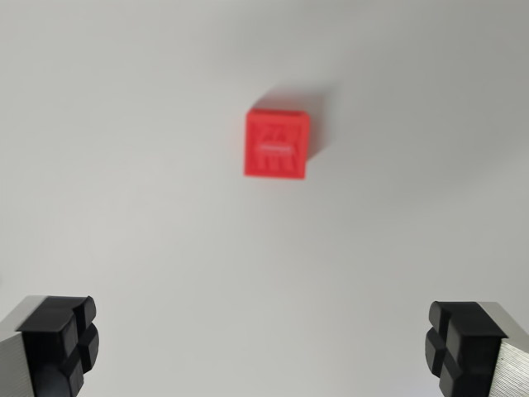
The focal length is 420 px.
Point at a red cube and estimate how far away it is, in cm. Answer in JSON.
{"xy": [276, 132], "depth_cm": 35.3}
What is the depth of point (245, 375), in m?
0.482
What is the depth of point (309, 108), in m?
0.393
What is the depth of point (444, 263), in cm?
43.8
